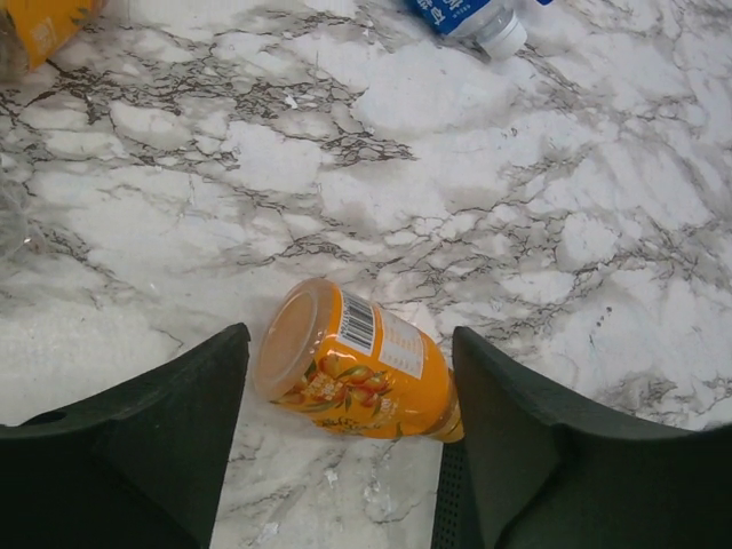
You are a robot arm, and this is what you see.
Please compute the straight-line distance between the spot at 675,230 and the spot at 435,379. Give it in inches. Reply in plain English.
The Euclidean distance from the spot at 675,230 to the spot at 435,379 measures 14.1 in.

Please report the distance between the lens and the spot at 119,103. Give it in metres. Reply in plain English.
From where the picture was taken, the spot at 119,103 is about 0.234 m away.

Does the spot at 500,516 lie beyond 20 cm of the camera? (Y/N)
N

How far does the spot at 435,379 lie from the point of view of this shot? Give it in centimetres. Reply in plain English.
In camera coordinates, the spot at 435,379 has a depth of 21.7 cm.

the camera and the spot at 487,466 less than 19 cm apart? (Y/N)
Y

